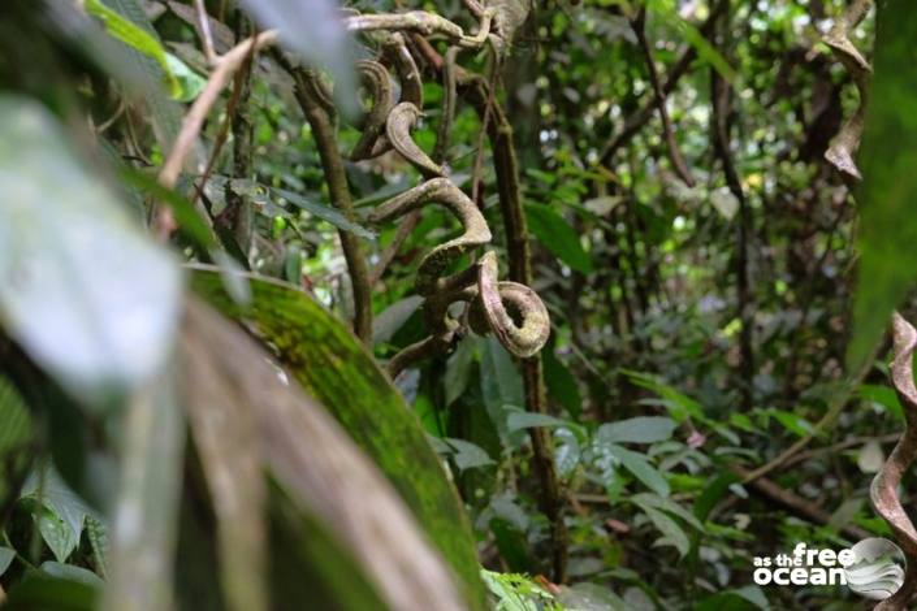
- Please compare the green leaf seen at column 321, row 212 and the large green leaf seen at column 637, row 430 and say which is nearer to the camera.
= green leaf
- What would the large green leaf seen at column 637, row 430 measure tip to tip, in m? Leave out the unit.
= 0.2
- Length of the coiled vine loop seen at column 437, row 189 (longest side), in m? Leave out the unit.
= 0.6
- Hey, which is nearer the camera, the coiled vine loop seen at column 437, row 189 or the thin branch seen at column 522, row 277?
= coiled vine loop
